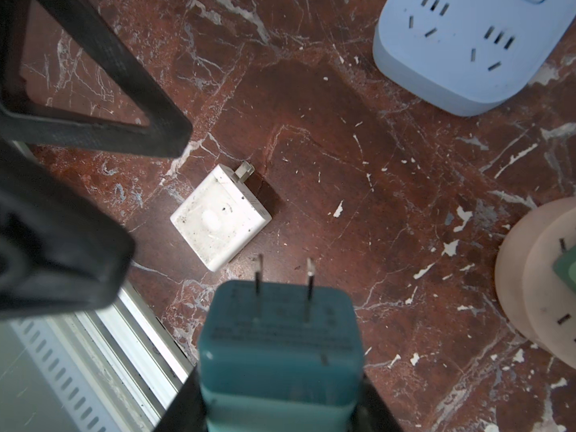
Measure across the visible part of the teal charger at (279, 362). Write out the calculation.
Actual size: about 3.8 cm
Endpoints: (199, 362), (363, 362)
Apparent size = 363 - 199 = 164 px
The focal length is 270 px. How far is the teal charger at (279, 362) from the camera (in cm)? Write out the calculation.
Distance = focal length * actual size / apparent size = 270 * 3.8 / 164 = 6.3 cm
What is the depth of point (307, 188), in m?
0.22
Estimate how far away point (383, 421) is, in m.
0.06
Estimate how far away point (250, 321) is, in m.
0.07
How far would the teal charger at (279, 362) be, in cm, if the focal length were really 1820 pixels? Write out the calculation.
Distance = focal length * actual size / apparent size = 1820 * 3.8 / 164 = 42.2 cm
